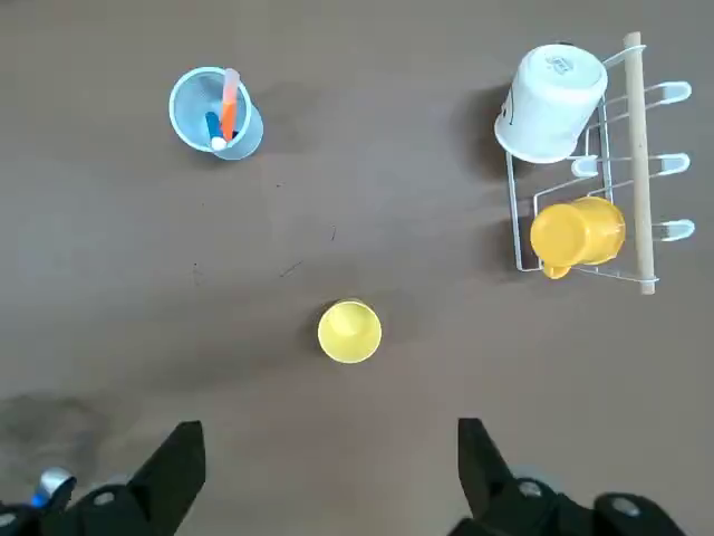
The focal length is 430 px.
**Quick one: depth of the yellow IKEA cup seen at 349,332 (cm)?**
56.9 cm.

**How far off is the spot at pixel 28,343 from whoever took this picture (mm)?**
594 mm.

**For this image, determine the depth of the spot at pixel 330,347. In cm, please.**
53.6 cm.

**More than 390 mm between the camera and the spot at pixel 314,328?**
Yes.

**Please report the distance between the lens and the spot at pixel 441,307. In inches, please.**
23.5 in.

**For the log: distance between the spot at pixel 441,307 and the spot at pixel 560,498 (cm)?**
50.5 cm.

